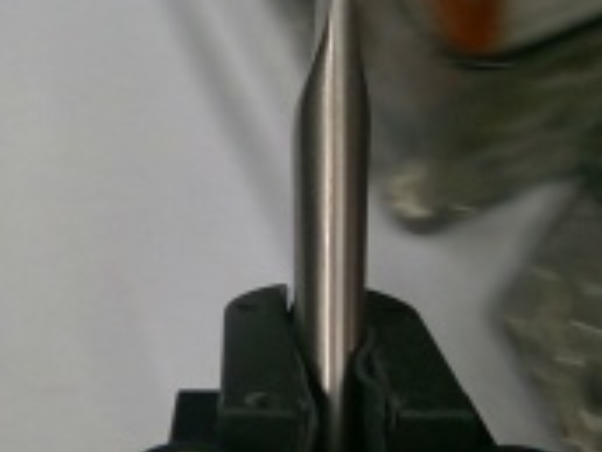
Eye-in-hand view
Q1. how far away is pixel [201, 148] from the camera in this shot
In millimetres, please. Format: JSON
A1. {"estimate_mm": 220}

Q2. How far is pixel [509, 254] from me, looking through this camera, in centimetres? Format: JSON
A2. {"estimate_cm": 20.7}

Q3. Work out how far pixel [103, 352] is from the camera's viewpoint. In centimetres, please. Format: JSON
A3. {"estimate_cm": 19.5}

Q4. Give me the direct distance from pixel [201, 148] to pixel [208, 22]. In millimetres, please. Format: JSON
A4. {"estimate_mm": 44}

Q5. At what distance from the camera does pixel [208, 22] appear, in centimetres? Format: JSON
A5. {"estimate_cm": 23.8}

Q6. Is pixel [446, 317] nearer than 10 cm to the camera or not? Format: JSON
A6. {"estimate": false}

